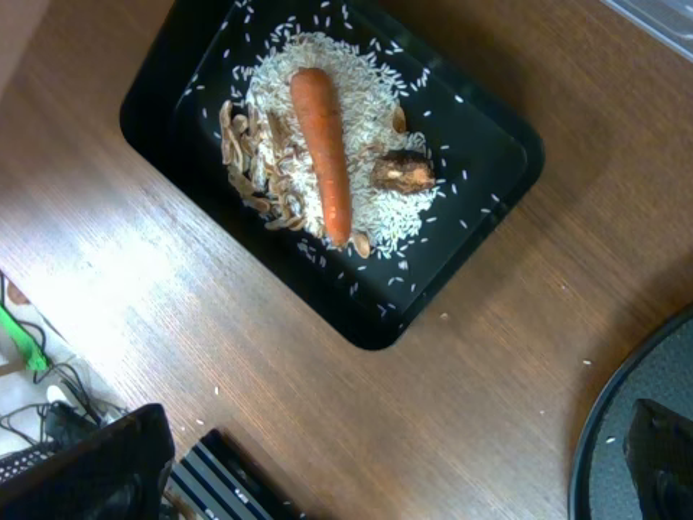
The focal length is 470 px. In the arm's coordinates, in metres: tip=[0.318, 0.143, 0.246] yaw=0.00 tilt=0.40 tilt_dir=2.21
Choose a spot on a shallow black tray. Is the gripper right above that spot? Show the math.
Shallow black tray: pixel (185, 80)
Spot straight below the gripper: (488, 261)
Error right in the picture ≈ -0.240 m
Error up in the picture ≈ 0.136 m
Picture right, in the arm's axes = (cos(yaw), sin(yaw)) = (cos(0.00), sin(0.00)) = (1.000, 0.000)
Picture up, in the arm's axes = (-sin(yaw), cos(yaw)) = (0.000, 1.000)
Move = error right × picture right + error up × picture up = -0.240 × (1.000, 0.000) + 0.136 × (0.000, 1.000) = (-0.240, 0.136) m
Target = tip + move = (0.318, 0.143) + (-0.240, 0.136) = (0.078, 0.279) m
Length of the move = √((-0.240)² + 0.136²) = 0.276 m
Lined up (within 0.02 m)? 0.276 ≥ 0.02, so no
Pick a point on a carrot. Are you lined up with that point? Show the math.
Carrot: pixel (312, 91)
Spot straight below the gripper: (488, 261)
Error right in the picture ≈ -0.119 m
Error up in the picture ≈ 0.116 m
Picture right, in the arm's axes = (cos(yaw), sin(yaw)) = (cos(0.00), sin(0.00)) = (1.000, 0.000)
Picture up, in the arm's axes = (-sin(yaw), cos(yaw)) = (0.000, 1.000)
Move = error right × picture right + error up × picture up = -0.119 × (1.000, 0.000) + 0.116 × (0.000, 1.000) = (-0.119, 0.116) m
Target = tip + move = (0.318, 0.143) + (-0.119, 0.116) = (0.199, 0.259) m
Length of the move = √((-0.119)² + 0.116²) = 0.166 m
Lined up (within 0.02 m)? 0.166 ≥ 0.02, so no
